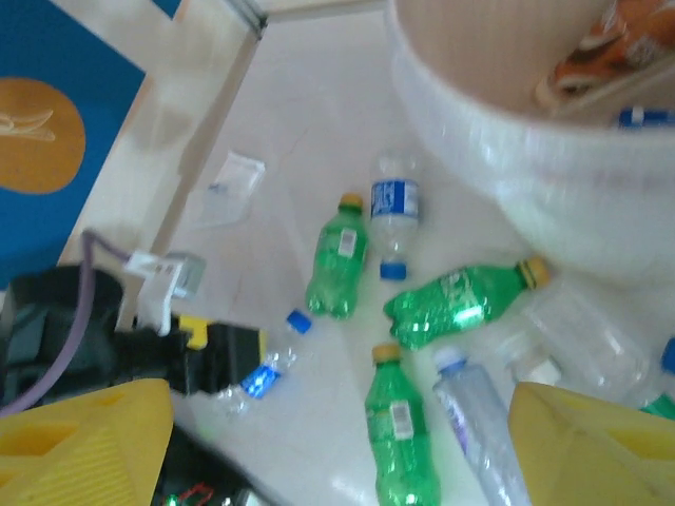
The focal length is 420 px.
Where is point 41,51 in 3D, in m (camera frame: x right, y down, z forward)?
(-0.416, -0.286, 0.581)

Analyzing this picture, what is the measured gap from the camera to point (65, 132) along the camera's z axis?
0.63 m

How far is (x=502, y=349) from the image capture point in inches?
14.96

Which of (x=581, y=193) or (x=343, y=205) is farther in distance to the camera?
(x=343, y=205)

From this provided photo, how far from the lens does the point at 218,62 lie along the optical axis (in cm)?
81.8

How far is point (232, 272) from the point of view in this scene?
64.0cm

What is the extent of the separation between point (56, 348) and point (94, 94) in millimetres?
515

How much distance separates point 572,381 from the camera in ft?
1.13

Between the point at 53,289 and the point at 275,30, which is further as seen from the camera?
the point at 275,30

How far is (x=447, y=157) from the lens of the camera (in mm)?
236

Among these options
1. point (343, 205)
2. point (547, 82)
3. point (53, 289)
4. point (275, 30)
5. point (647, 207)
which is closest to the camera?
point (647, 207)

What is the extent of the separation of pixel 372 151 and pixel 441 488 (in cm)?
41.6

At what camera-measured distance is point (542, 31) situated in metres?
0.35

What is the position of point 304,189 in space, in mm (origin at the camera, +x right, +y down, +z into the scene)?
(-46, -95, 619)

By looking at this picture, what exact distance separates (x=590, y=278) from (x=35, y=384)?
442 mm

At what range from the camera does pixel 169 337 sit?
1.246ft

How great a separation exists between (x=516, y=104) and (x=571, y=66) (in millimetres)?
53
